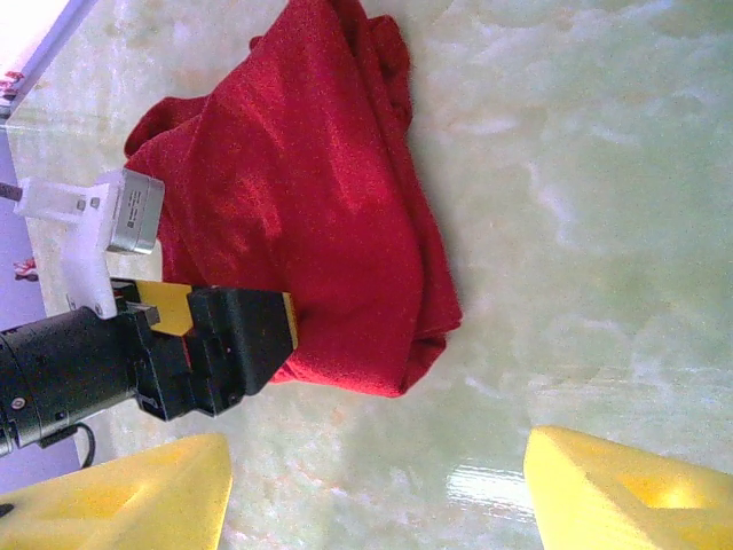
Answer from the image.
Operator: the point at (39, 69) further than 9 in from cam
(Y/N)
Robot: Y
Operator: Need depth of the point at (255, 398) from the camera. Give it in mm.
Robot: About 354 mm
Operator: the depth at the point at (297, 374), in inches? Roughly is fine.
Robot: About 10 in
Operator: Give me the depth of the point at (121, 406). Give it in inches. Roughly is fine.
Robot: About 20 in
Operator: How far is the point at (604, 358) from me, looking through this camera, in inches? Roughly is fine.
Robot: About 8 in
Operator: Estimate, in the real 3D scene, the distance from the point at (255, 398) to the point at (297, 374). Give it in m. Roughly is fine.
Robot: About 0.11 m
